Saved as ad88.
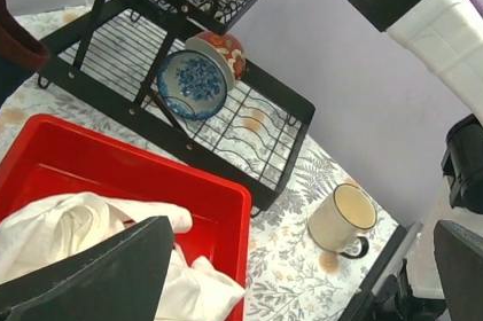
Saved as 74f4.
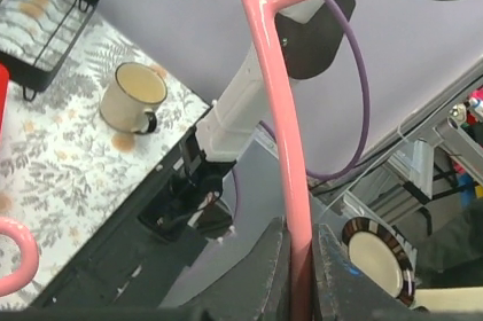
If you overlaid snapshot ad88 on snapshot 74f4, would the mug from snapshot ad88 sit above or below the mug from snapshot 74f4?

Below.

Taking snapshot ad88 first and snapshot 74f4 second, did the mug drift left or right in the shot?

Left.

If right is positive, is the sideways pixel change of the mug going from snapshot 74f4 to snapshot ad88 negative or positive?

Positive.

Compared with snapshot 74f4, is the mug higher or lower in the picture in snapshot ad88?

Lower.

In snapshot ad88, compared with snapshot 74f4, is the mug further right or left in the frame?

Right.

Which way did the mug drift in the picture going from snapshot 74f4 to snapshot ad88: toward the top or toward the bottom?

Toward the bottom.

